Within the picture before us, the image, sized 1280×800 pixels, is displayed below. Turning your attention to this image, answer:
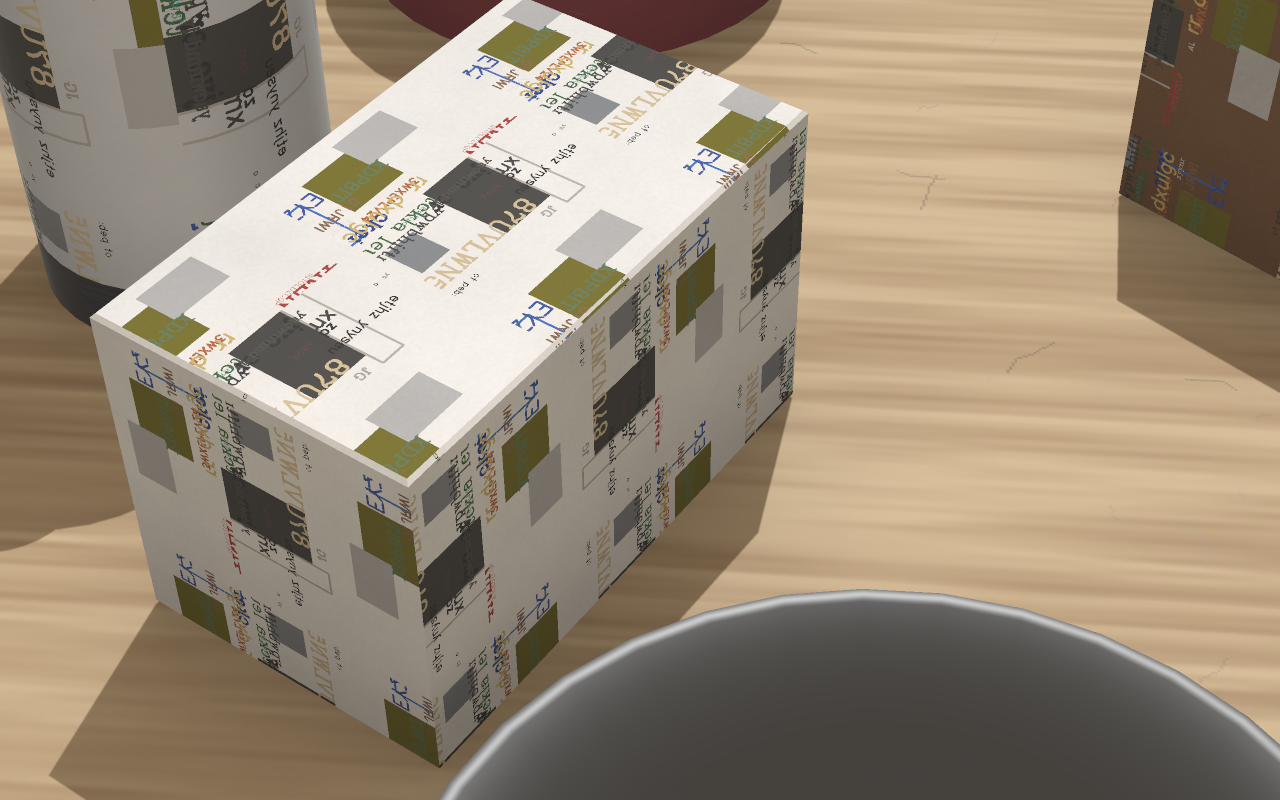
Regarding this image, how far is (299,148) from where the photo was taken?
46.9 centimetres

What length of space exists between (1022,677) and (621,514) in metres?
0.08

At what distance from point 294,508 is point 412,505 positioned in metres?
0.03

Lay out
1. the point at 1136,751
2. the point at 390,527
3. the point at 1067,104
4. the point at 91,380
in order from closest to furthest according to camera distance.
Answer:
the point at 390,527 < the point at 1136,751 < the point at 91,380 < the point at 1067,104

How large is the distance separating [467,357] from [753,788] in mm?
90

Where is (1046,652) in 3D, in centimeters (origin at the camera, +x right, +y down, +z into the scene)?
(7.1, 4.4, 39.6)

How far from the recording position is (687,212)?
398 millimetres

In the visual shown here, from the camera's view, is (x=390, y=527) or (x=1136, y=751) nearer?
(x=390, y=527)

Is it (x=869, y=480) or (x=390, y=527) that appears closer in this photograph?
(x=390, y=527)

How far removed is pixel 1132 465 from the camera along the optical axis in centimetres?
45.6

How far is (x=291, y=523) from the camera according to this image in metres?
0.38

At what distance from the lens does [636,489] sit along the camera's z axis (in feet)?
1.39

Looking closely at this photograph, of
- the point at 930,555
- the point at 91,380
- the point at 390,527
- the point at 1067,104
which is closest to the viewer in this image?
the point at 390,527

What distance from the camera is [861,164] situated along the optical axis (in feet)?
1.73

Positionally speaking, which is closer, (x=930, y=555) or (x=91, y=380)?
(x=930, y=555)

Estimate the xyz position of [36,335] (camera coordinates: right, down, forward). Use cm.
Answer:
(-12.9, -1.4, 48.5)

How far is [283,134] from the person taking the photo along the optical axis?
18.17 inches

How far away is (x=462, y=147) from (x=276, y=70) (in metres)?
0.06

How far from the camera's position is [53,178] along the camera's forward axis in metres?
0.46

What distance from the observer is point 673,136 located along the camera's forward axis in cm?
41.4

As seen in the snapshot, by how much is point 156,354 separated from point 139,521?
5.2 cm

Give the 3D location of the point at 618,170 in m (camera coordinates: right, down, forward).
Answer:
(-0.004, -0.041, 0.407)

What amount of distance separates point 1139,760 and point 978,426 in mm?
98
